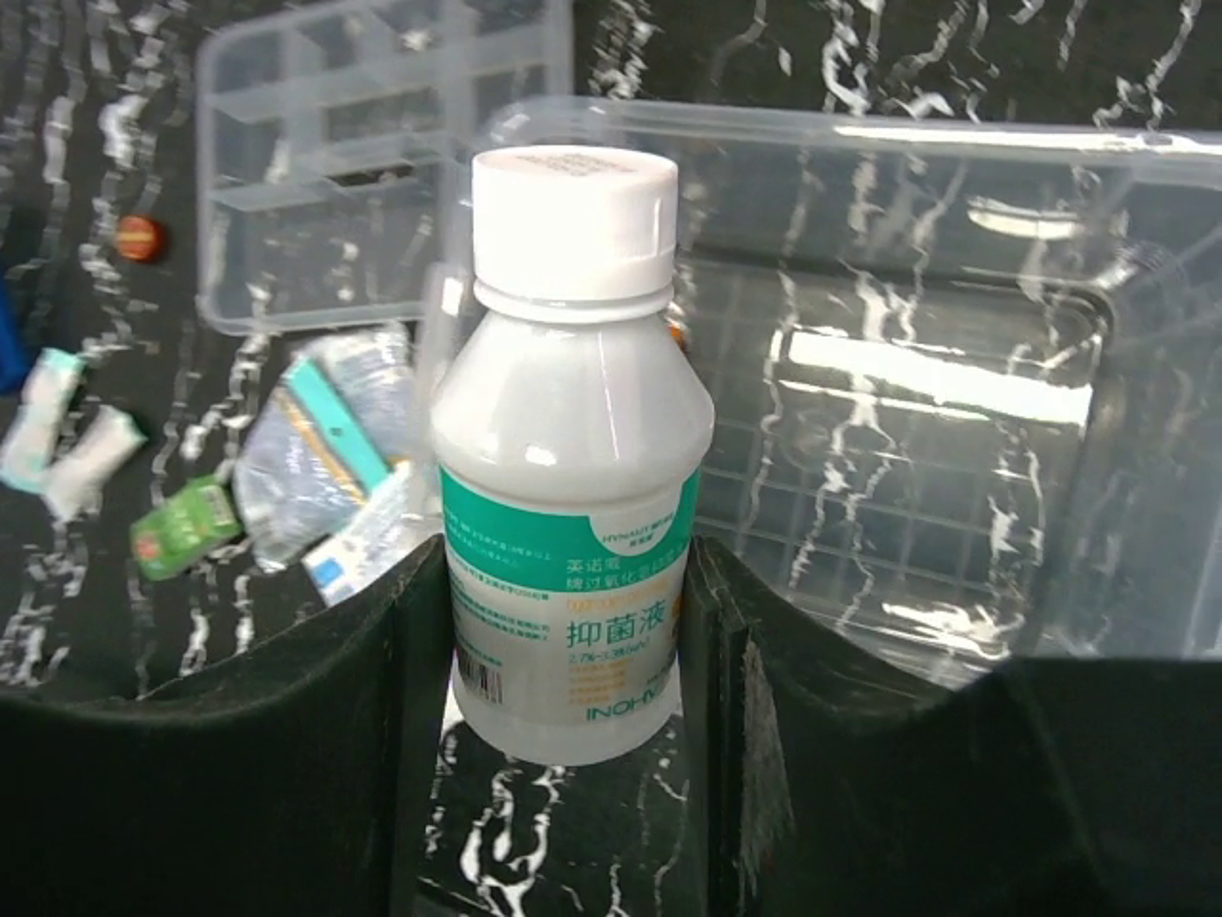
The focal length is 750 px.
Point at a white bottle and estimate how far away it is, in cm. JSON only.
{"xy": [569, 409], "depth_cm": 10.3}
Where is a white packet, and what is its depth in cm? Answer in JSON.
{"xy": [111, 438], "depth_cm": 43.2}
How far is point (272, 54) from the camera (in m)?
0.394
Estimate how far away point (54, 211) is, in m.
0.458
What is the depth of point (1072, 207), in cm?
21.2
